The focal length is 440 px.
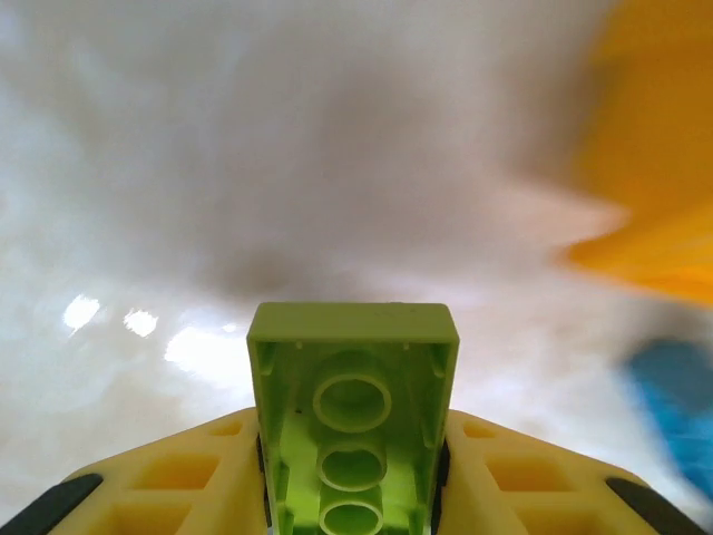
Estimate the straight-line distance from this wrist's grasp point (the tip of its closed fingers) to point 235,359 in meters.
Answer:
0.048

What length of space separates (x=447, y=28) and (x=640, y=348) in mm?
121

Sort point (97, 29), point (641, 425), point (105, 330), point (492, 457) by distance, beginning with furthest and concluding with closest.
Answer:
1. point (641, 425)
2. point (105, 330)
3. point (97, 29)
4. point (492, 457)

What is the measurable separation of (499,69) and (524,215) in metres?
0.040

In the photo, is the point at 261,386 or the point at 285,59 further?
the point at 285,59

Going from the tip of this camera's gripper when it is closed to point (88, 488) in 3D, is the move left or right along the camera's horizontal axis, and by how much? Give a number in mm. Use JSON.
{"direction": "left", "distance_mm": 37}

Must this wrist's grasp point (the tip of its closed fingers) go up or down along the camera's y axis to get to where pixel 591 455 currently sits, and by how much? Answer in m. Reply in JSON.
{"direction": "down", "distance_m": 0.034}

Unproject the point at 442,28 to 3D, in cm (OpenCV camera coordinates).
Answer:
(2.3, -5.9, 10.6)

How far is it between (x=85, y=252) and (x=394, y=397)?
0.087 meters

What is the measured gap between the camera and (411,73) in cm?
10.9

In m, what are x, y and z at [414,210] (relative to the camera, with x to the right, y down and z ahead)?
(0.018, -0.017, 0.120)

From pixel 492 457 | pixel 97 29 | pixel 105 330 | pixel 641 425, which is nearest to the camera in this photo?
pixel 492 457

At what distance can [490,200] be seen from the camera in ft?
0.402

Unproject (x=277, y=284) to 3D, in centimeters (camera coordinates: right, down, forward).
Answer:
(-2.0, 0.4, 12.1)

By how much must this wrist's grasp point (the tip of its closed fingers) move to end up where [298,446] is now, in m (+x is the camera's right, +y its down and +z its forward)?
(-0.011, 0.000, -0.009)

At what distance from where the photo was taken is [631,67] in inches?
4.53

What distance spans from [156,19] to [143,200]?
0.135 ft

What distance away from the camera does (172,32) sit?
3.88 inches

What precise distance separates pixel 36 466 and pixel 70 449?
0.45 inches

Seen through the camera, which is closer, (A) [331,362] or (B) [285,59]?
(A) [331,362]

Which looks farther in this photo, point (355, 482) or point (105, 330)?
point (105, 330)

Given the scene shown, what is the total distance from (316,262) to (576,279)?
8.1 cm

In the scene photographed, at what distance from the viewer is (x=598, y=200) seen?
0.127 metres

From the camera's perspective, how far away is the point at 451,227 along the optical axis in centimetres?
12.4

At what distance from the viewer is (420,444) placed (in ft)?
0.271

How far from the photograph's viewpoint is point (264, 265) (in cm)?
11.9

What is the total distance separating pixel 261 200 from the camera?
113 mm
